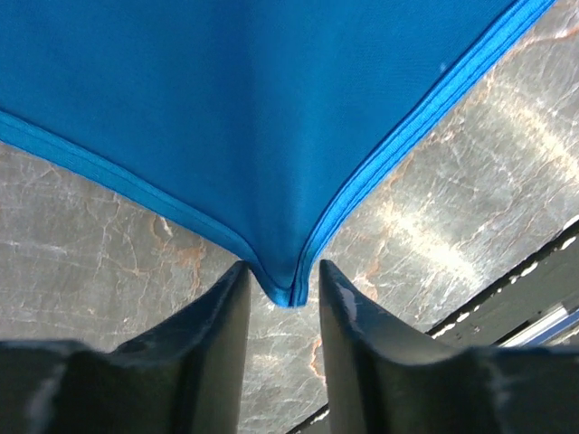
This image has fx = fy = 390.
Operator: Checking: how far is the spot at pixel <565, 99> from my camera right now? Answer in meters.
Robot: 0.141 meters
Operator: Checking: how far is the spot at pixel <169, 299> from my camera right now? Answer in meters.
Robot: 0.172 meters
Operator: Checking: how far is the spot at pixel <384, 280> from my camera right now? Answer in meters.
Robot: 0.184 meters
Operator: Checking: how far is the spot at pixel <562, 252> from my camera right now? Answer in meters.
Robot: 0.191 meters
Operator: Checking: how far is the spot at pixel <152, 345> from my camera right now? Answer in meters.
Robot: 0.070 meters
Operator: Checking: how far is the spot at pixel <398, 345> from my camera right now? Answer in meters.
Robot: 0.070 meters
